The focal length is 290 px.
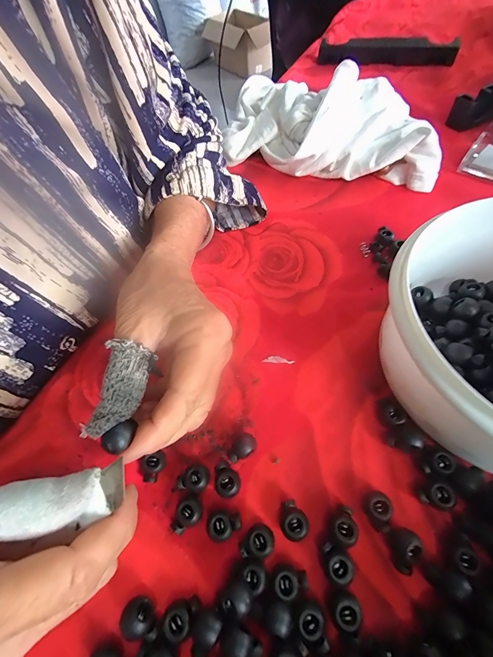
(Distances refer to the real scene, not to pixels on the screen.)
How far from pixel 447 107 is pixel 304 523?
0.469 metres

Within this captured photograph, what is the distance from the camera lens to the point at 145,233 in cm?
26.1

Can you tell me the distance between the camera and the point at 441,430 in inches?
6.34

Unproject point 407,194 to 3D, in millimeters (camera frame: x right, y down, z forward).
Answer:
(165, -138, 299)

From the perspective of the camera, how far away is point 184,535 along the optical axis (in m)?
0.171

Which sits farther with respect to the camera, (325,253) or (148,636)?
(325,253)

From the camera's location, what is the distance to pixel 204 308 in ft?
0.542

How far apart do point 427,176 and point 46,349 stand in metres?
0.367

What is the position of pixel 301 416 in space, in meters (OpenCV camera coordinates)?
(0.037, 0.060, 0.199)

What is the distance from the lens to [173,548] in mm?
166

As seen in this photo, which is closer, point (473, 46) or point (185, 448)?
point (185, 448)

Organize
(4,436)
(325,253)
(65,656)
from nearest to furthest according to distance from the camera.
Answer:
(65,656) < (4,436) < (325,253)

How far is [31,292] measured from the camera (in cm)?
18.0

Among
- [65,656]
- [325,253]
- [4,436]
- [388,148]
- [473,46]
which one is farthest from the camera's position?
[473,46]

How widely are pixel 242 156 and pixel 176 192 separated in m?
0.143

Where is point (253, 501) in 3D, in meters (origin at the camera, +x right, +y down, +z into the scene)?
(0.005, 0.105, 0.177)

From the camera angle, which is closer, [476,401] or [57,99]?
[476,401]

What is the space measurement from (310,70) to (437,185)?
12.68 inches

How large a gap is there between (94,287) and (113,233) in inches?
1.68

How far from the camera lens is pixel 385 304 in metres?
0.234

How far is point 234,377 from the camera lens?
0.715 ft

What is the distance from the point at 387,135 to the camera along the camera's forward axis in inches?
11.87

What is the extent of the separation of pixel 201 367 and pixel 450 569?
159 millimetres
